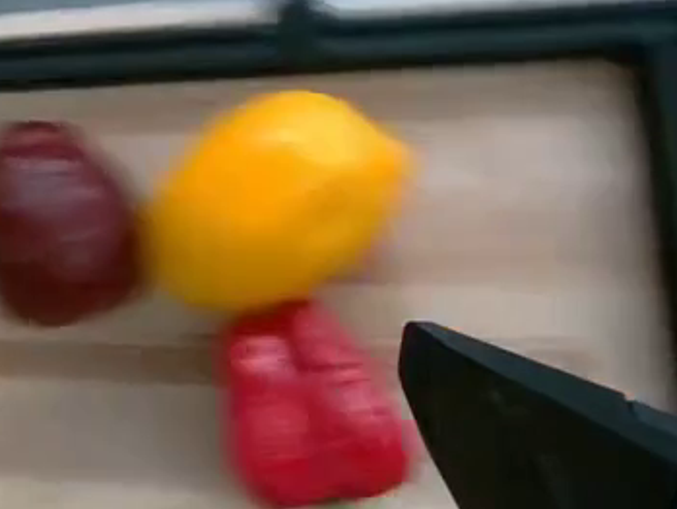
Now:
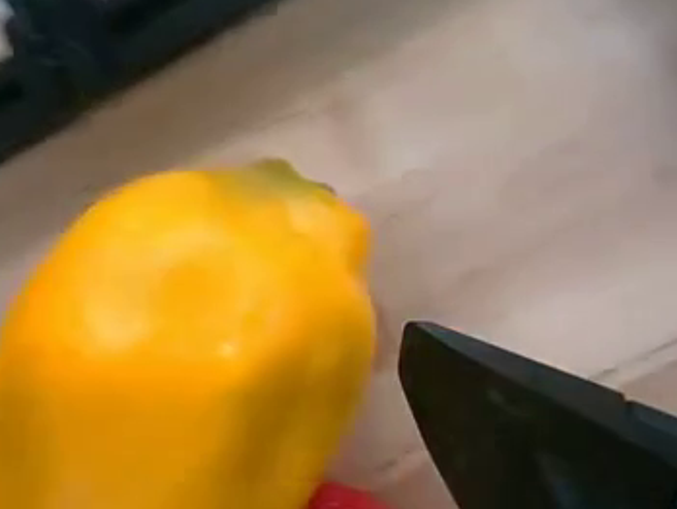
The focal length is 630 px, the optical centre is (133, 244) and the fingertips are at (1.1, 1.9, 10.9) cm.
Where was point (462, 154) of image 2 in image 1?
[466, 192]
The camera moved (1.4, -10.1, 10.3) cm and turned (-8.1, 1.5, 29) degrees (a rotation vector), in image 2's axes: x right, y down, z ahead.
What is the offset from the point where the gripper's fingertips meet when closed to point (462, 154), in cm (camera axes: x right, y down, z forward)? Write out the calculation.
Match in image 1: (466, 192)
Lens distortion: small
Without the rotation = (466, 192) rotated by (8.1, -1.5, -29) degrees = (368, -51)
Disparity in y = -51 − 154 = -205 px
Pixels from centre = -51 − 244 = -295 px
Depth = (focal length × move down − pixels from centre × move ahead) ÷ disparity = (630 × (-10.1) − (-295) × 10.3) ÷ (-205) = (-6363 − (-3038.5)) ÷ (-205) = -3324.5 ÷ (-205) = 16.2 cm
Right of the camera = (x − centre x) × depth ÷ focal length = (462 − 133) × 16.2 ÷ 630 = 8.5 cm
Down from the camera = (y − centre y) × depth ÷ focal length = (154 − 244) × 16.2 ÷ 630 = -2.3 cm
From the fingertips = (right, down, depth) − fingertips = (8.5, -2.3, 16.2) − (1.1, 1.9, 10.9) = (7.4, -4.2, 5.3) cm
Is that point where the fingertips would close? no
